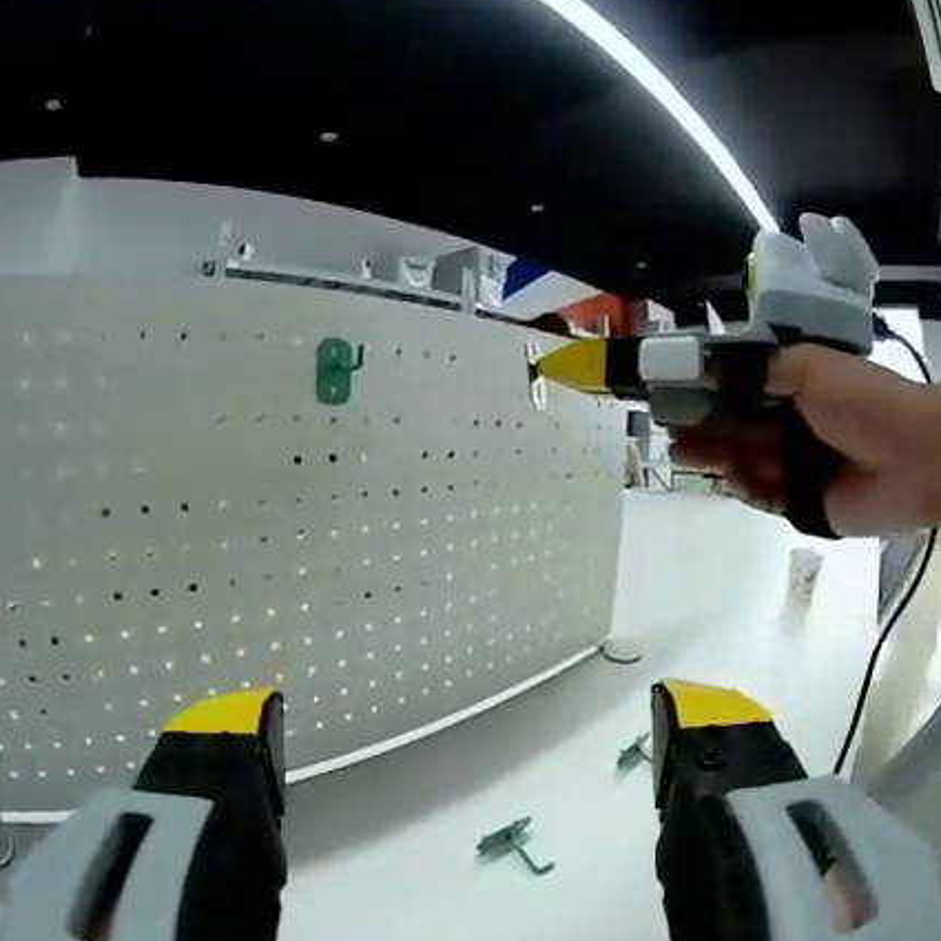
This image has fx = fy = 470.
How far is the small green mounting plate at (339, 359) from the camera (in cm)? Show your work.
Real size ≈ 4.4 cm
Edges: (340, 339), (340, 404)
Apparent size = 404 - 339 = 65 px
Depth = focal length × real size / apparent size = 470 × 4.4 / 65 = 31.8 cm
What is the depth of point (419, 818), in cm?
27.6
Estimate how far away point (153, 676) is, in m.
0.236
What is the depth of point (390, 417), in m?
0.336
